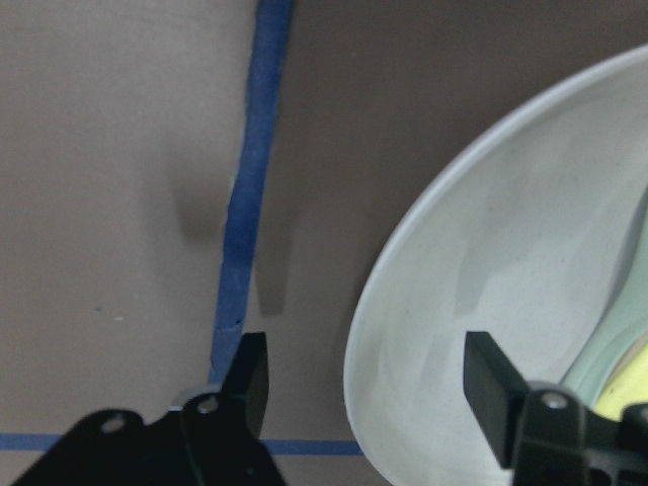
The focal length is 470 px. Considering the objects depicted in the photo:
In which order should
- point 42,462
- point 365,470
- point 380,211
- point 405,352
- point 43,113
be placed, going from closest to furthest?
point 42,462 → point 43,113 → point 380,211 → point 405,352 → point 365,470

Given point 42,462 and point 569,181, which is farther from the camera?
point 569,181

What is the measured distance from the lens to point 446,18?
12.9 centimetres

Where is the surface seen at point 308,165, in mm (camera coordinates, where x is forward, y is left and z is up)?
(145, 7, 23)

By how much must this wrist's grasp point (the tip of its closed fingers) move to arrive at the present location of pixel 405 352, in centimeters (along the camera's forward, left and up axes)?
(2.1, -1.6, -0.4)

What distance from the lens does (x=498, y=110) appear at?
5.69 inches

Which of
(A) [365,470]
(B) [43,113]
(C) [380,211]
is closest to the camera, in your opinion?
(B) [43,113]

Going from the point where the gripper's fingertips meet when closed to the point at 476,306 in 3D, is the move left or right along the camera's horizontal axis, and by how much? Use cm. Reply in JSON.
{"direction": "right", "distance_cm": 4.3}

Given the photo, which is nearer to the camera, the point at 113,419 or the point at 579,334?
the point at 113,419

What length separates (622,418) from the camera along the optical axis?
0.10 m

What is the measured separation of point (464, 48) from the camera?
134 mm

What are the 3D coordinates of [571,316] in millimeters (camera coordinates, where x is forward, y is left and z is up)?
(193, -98, -31)

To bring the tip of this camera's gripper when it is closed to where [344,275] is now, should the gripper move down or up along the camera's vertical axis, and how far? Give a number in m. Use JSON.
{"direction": "up", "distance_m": 0.026}

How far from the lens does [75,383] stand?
17.5 cm

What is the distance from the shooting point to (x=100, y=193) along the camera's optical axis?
0.14 metres

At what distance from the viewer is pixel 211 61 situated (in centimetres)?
12.7

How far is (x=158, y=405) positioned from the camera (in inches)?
7.33

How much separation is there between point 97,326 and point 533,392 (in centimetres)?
13.9

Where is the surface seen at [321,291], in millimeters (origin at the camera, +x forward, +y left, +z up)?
(169, 4, -18)

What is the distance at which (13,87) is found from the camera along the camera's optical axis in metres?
0.12

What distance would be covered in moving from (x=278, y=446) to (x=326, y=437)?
0.069 ft

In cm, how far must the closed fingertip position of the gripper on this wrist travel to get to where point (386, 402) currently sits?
3.3

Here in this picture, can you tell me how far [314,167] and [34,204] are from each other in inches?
3.27

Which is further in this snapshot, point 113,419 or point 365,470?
point 365,470

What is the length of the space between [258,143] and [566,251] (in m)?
0.12

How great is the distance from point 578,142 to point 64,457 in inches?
6.44

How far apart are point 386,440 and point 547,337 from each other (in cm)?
7.9
